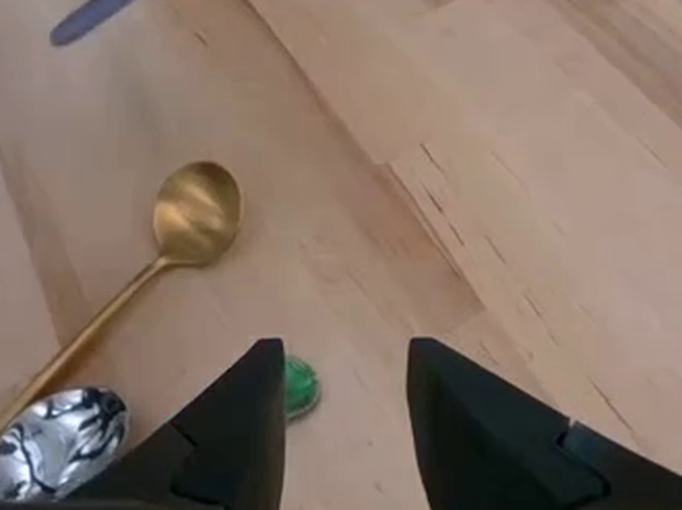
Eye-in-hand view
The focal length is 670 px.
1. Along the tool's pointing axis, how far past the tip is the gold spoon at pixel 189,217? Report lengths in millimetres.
Moving straight along its axis, the tool tip reaches the level of the gold spoon at pixel 189,217 after 142 mm.
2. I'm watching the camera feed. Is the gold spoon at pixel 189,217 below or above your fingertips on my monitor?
The gold spoon at pixel 189,217 appears above the fingertips in the shot.
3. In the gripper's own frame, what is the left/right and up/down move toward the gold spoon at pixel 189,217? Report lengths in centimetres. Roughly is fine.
To line the gripper up with the gold spoon at pixel 189,217 in its own frame, it should move 5 cm to the left and 2 cm down.
